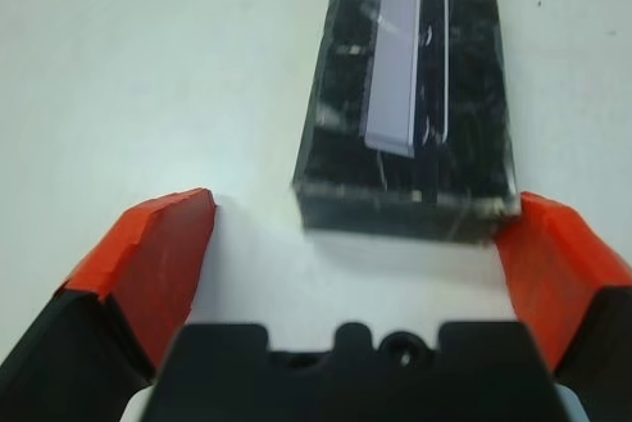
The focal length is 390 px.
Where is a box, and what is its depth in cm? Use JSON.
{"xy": [407, 155], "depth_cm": 10.6}
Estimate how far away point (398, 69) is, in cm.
12.0
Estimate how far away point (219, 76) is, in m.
0.143
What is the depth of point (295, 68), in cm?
14.5
